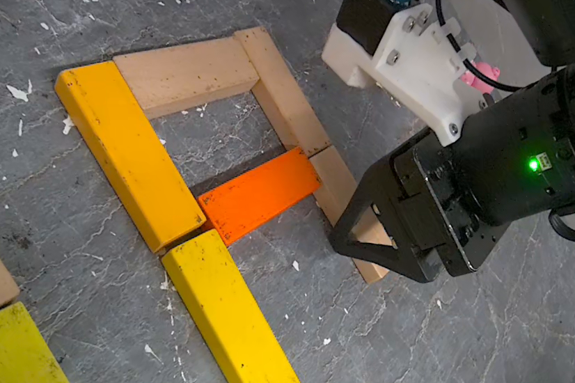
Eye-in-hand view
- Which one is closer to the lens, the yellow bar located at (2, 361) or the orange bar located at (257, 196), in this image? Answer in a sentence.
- The yellow bar located at (2, 361) and the orange bar located at (257, 196) differ in depth, and the closer of them is the yellow bar.
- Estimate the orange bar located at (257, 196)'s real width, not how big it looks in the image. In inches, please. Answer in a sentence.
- Side to side, the width of the orange bar located at (257, 196) is about 1.2 inches.
